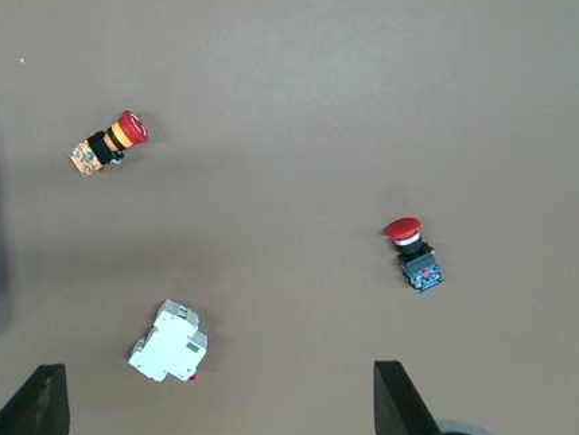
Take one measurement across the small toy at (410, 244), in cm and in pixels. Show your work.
True size ≈ 8.4 cm
Endpoints: (398, 220), (431, 287)
Apparent size = √((431 − 398)² + (287 − 220)²) = 75 px
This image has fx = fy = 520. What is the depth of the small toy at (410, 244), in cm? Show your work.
Distance from the camera = focal length × true size / apparent size = 520 × 8.4 / 75 = 58.2 cm
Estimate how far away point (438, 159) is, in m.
0.587
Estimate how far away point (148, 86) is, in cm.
56.0
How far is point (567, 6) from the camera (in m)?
0.569
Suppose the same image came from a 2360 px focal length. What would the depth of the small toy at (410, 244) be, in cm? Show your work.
Distance from the camera = focal length × true size / apparent size = 2360 × 8.4 / 75 = 264.3 cm
